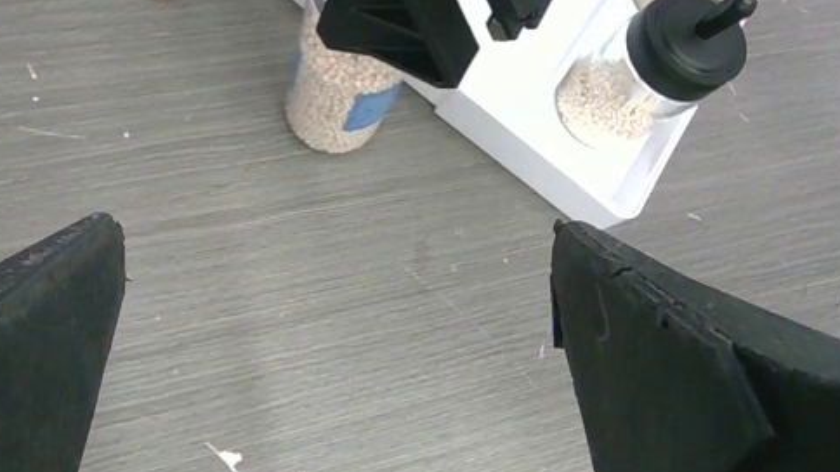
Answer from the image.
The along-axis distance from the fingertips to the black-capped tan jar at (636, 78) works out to 21.9 cm.
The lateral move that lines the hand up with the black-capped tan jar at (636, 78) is 16.7 cm right.
